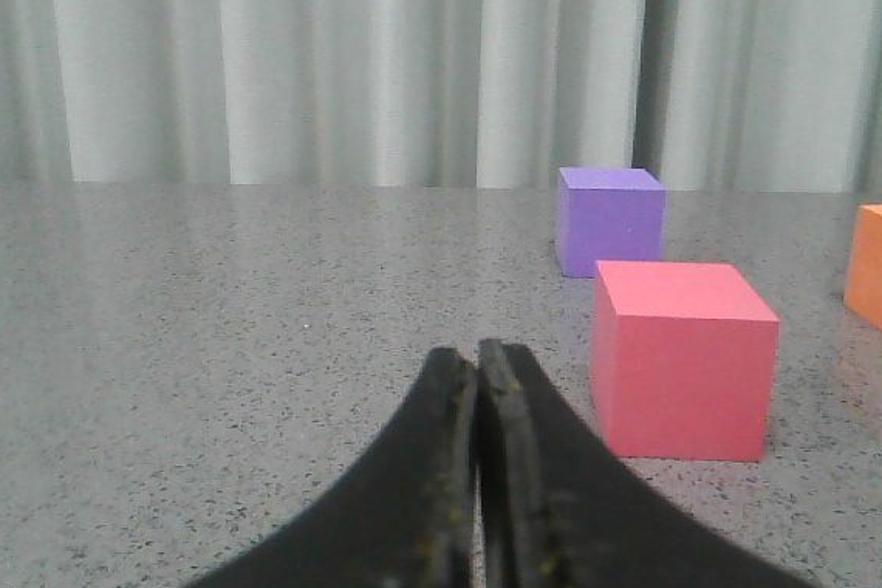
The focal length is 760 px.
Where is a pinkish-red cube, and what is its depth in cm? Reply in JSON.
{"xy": [684, 335], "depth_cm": 28.2}
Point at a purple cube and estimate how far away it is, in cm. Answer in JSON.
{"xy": [613, 208], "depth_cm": 47.4}
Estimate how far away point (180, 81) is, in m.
0.710
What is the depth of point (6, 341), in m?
0.385
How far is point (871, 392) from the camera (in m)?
0.351
